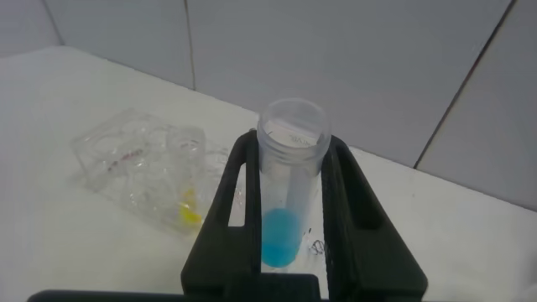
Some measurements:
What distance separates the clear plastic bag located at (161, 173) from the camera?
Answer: about 31.2 cm
